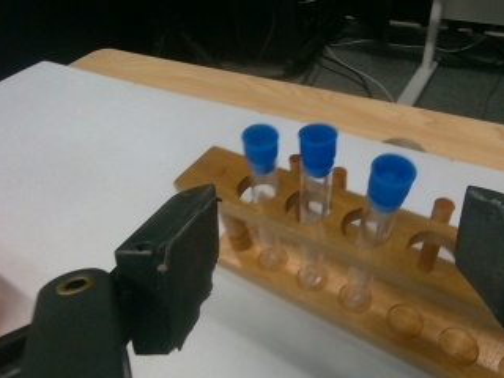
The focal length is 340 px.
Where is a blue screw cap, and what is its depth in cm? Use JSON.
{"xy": [392, 175], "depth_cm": 12.6}
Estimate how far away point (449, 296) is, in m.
0.134
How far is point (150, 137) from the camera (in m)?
0.364
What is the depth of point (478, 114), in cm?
137.5
